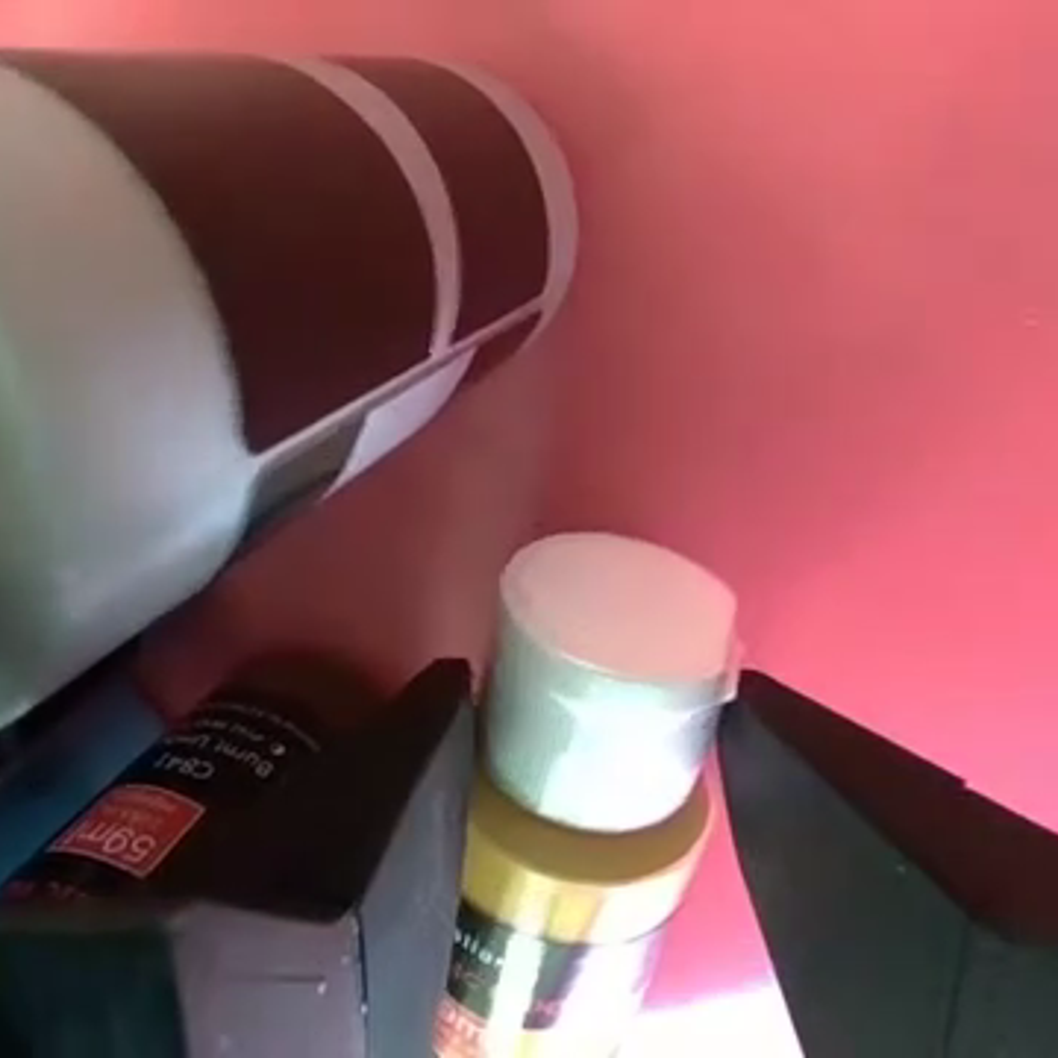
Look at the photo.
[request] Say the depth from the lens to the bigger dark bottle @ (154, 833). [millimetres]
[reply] Along the camera's viewing axis, the bigger dark bottle @ (154, 833) is 109 mm out.
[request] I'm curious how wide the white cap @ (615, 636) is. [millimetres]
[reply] Measured across, the white cap @ (615, 636) comes to 23 mm.
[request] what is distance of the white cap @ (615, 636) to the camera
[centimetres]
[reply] The depth of the white cap @ (615, 636) is 9.6 cm.
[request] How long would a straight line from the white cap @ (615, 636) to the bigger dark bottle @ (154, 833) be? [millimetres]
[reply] The white cap @ (615, 636) and the bigger dark bottle @ (154, 833) are 59 mm apart.
